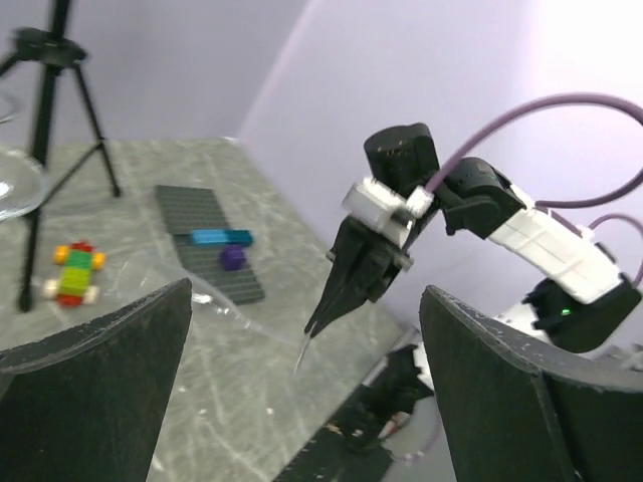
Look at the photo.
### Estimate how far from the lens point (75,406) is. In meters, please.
0.079 meters

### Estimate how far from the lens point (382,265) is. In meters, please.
0.371 meters

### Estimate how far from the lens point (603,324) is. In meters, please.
0.487 meters

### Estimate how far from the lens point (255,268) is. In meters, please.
0.804 meters

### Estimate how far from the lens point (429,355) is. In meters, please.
0.131 meters

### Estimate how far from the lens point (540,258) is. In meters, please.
0.465 meters

